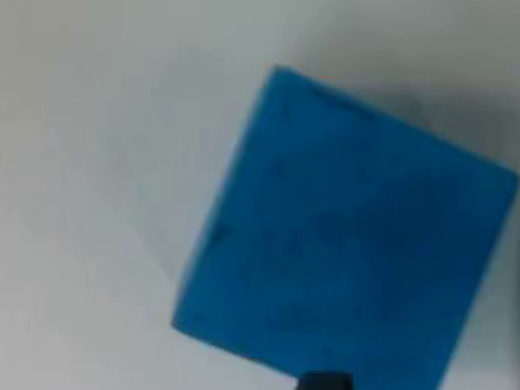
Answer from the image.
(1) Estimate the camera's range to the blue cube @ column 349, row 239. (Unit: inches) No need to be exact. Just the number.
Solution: 7
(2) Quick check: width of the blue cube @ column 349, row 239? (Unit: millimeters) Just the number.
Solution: 49
